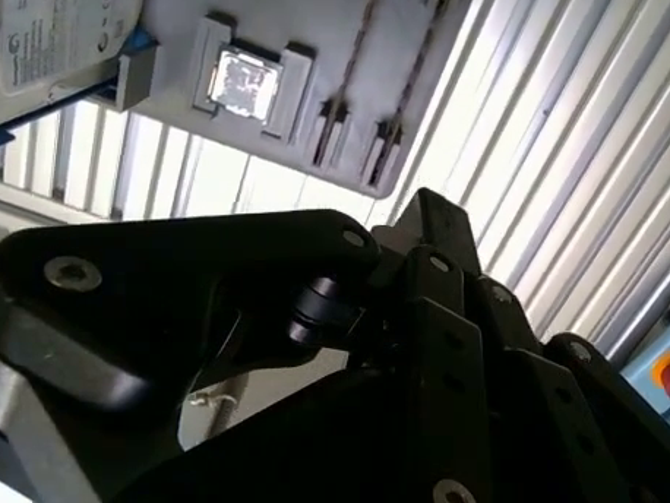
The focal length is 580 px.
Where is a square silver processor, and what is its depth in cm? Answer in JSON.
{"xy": [246, 81], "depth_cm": 33.3}
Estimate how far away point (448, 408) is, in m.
0.08
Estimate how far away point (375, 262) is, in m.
0.11
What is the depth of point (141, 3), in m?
0.32
